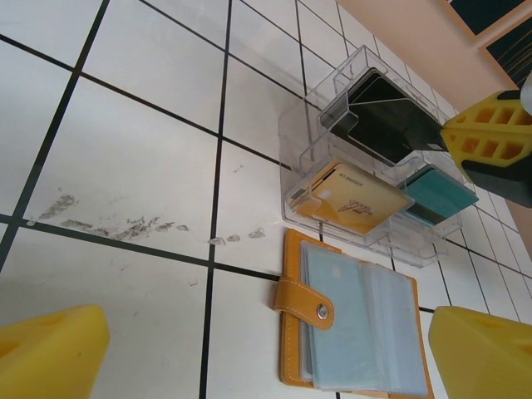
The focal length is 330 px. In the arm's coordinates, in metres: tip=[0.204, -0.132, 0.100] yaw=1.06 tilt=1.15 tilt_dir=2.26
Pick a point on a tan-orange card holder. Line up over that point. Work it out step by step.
Tan-orange card holder: pixel (298, 301)
Spot straight below the gripper: (147, 353)
Offset right in the image ~ 0.083 m
Offset up in the image ~ 0.035 m
Image right, in the arm's axes = (cos(yaw), sin(yaw)) = (cos(1.06), sin(1.06)) = (0.489, 0.872)
Image up, in the arm's axes = (-sin(yaw), cos(yaw)) = (-0.872, 0.489)
Move = offset right * image right + offset up * image up = 0.083 * (0.489, 0.872) + 0.035 * (-0.872, 0.489) = (0.010, 0.089) m
Goal = tip + move = (0.204, -0.132) + (0.010, 0.089) = (0.214, -0.043) m
Length of the move = sqrt(0.010**2 + 0.089**2) = 0.090 m
Lined up before the move (within 0.02 m)? 0.090 >= 0.02, so no
